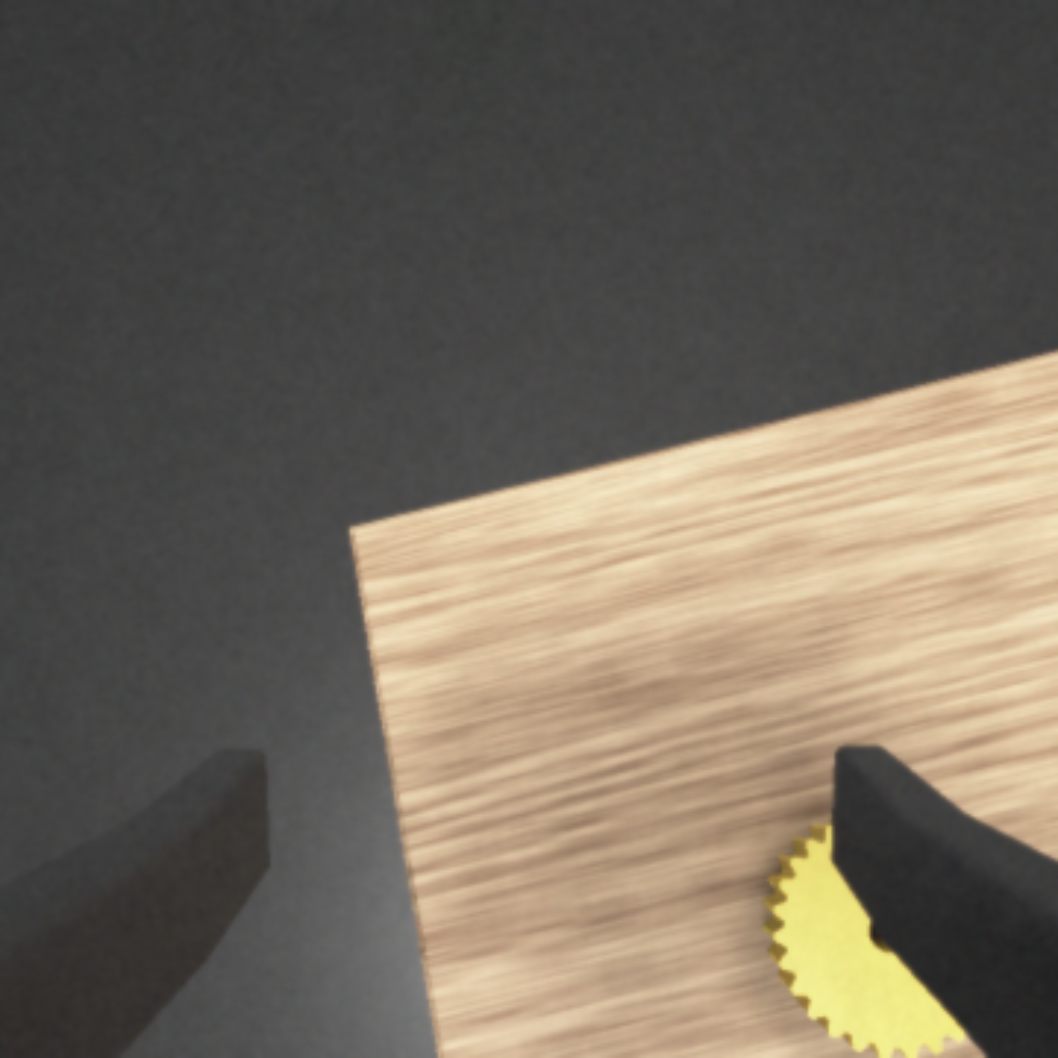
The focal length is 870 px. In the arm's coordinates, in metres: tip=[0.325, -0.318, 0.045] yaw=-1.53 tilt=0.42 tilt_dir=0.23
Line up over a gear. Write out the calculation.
Gear: pixel (844, 959)
Spot straight below the gripper: (578, 808)
Offset right in the picture ~ 0.061 m
Offset up in the picture ~ -0.033 m
Picture right, in the arm's axes = (cos(yaw), sin(yaw)) = (cos(-1.53), sin(-1.53)) = (0.041, -0.999)
Picture up, in the arm's axes = (-sin(yaw), cos(yaw)) = (0.999, 0.041)
Move = offset right * picture right + offset up * picture up = 0.061 * (0.041, -0.999) + (-0.033) * (0.999, 0.041) = (-0.030, -0.062) m
Target = tip + move = (0.325, -0.318) + (-0.030, -0.062) = (0.295, -0.380) m
Length of the move = sqrt((-0.030)**2 + (-0.062)**2) = 0.069 m
Lined up already (within 0.02 m)? 0.069 >= 0.02, so no
